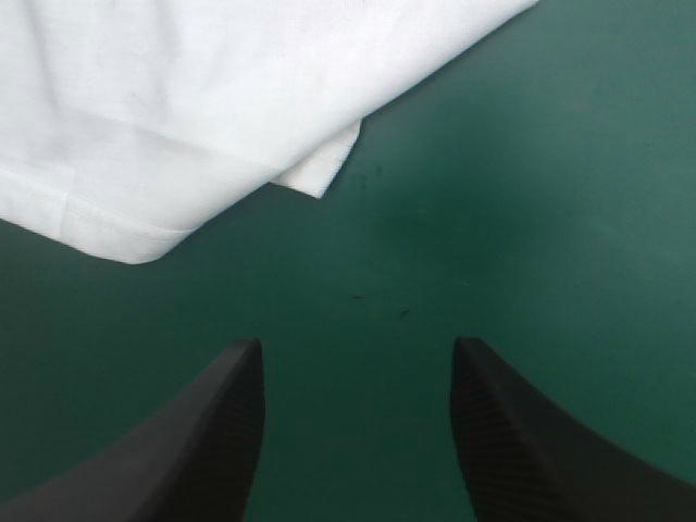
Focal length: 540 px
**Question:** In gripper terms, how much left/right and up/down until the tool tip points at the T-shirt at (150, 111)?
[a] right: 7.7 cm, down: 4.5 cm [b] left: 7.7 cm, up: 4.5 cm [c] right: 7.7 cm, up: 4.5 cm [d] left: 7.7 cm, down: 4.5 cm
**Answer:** [b] left: 7.7 cm, up: 4.5 cm

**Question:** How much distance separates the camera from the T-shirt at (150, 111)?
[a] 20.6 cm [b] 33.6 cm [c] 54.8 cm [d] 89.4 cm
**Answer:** [a] 20.6 cm

